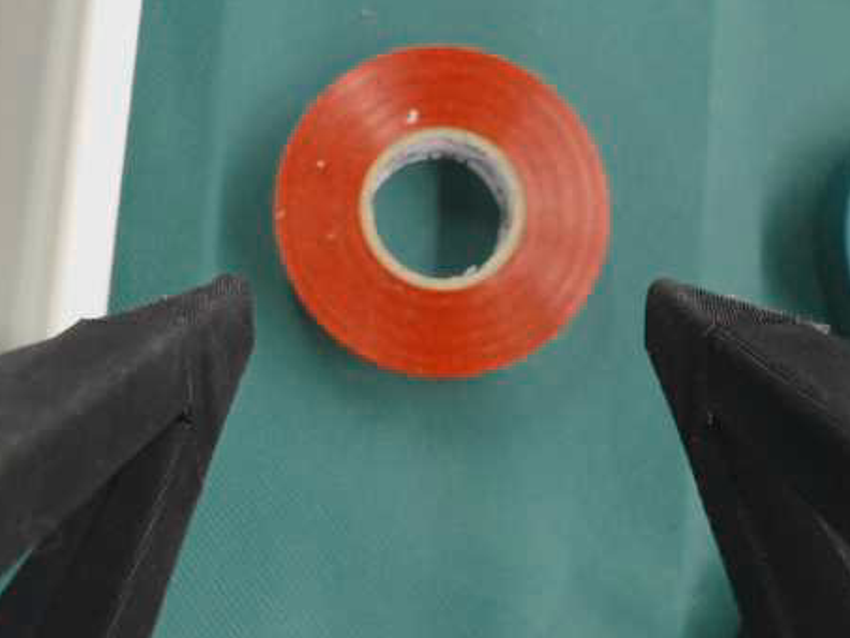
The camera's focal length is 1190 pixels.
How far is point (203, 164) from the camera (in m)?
0.278
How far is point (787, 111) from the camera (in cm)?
29.5
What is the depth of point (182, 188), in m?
0.277
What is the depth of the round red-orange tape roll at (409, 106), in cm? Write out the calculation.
Physical span ≈ 7.4 cm
Opposite edges: (274, 212), (608, 212)
Apparent span = 608 - 274 = 334 px
Distance from the camera = focal length × physical span / apparent span = 1190 × 7.4 / 334 = 26.4 cm
